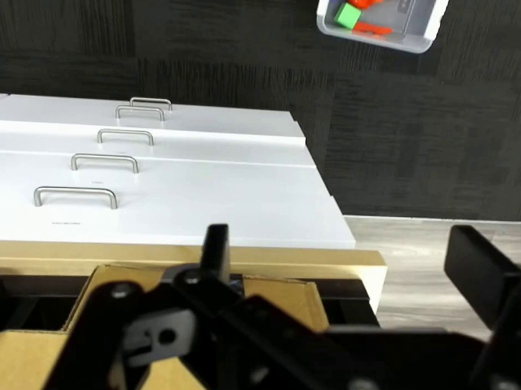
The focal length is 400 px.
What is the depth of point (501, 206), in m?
1.557
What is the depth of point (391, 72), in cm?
130.2
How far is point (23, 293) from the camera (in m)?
0.448
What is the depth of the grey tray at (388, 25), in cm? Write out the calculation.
True span ≈ 34.1 cm
Edge pixels: (317, 26), (439, 26)
Apparent span = 439 - 317 = 122 px
Depth = focal length * true span / apparent span = 400 * 34.1 / 122 = 111.8 cm
